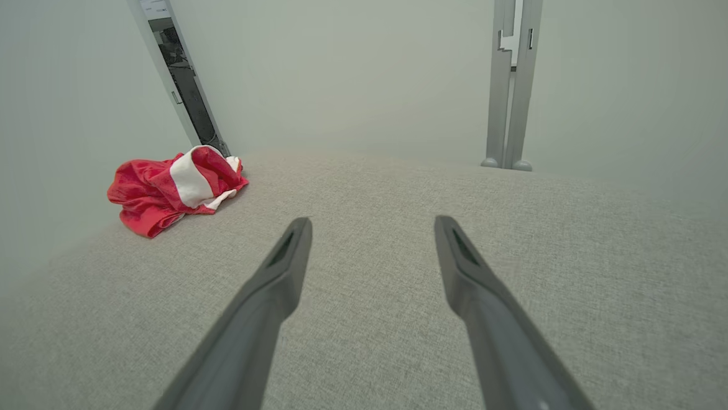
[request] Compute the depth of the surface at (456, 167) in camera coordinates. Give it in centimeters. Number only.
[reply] 43.7
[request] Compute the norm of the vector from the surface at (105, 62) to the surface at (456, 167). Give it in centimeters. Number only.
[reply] 84.9
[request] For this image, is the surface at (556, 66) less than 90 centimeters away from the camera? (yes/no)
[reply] yes
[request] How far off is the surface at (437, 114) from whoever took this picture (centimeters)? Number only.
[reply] 71.1
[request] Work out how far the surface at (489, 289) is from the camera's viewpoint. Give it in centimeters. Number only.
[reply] 7.8
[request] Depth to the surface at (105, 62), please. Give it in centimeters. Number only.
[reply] 70.7
